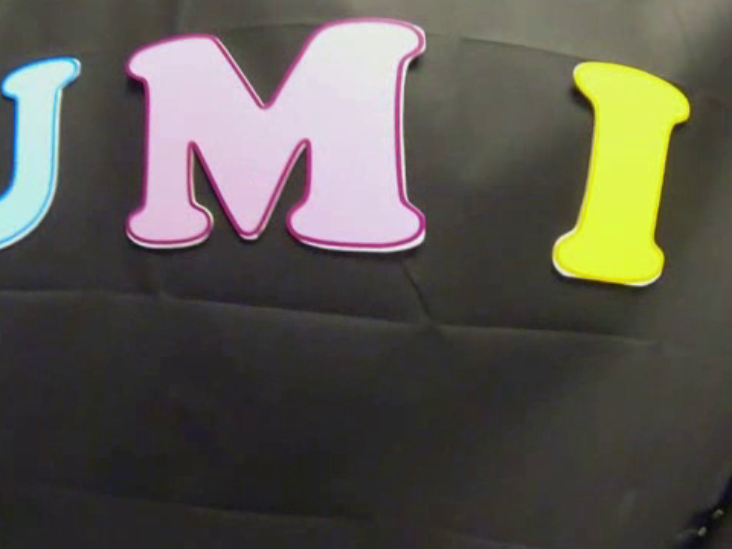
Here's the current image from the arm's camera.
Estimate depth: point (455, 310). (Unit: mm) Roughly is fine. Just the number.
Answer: 553
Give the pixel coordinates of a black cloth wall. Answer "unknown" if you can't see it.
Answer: (307, 406)
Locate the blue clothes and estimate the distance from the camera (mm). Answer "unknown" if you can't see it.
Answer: unknown
